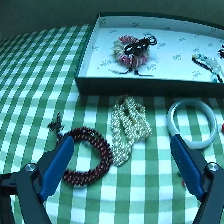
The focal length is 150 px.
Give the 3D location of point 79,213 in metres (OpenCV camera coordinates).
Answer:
(-0.034, 0.103, 0.125)

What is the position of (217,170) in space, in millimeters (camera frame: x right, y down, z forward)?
(58, 35, 65)

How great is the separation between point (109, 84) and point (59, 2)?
1.433 ft

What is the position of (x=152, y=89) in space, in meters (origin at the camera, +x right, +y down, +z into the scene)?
(0.050, -0.028, 0.180)

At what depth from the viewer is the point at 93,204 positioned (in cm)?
13.1

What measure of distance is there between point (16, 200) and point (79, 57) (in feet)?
0.66

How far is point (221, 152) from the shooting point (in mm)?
145

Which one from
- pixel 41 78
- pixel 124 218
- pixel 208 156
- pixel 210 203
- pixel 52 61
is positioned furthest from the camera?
pixel 52 61

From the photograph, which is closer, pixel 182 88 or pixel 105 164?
pixel 105 164

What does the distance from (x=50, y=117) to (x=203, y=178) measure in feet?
0.59

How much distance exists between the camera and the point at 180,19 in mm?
271

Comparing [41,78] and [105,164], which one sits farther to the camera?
[41,78]

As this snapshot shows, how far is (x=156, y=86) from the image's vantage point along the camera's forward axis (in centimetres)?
17.3

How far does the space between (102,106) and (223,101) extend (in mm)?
181

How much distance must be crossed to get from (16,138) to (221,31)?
48.2 cm

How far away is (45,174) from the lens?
7.4cm

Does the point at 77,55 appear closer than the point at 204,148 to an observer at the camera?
No

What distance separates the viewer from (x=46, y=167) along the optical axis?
79mm

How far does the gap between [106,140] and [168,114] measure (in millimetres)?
79

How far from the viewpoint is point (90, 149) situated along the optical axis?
0.16 metres

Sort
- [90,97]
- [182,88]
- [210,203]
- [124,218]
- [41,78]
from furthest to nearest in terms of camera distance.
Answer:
[41,78] → [90,97] → [182,88] → [124,218] → [210,203]

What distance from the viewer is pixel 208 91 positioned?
17.4 centimetres

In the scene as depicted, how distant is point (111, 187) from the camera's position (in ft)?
0.46
